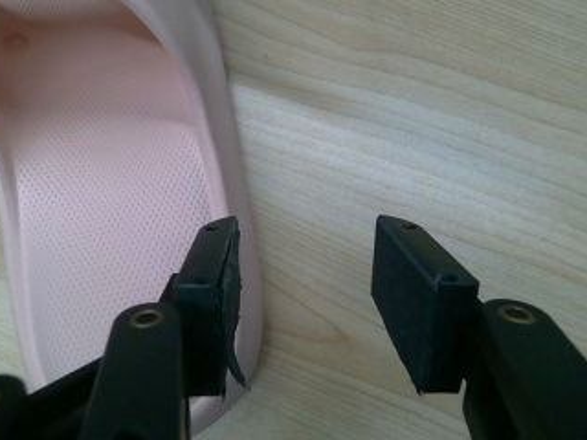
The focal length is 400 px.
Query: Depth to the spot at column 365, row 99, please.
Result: 18.2 centimetres
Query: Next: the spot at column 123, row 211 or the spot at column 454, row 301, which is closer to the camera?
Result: the spot at column 454, row 301
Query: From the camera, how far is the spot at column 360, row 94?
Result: 18.2 centimetres
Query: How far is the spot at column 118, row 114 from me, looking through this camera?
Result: 15.3 centimetres
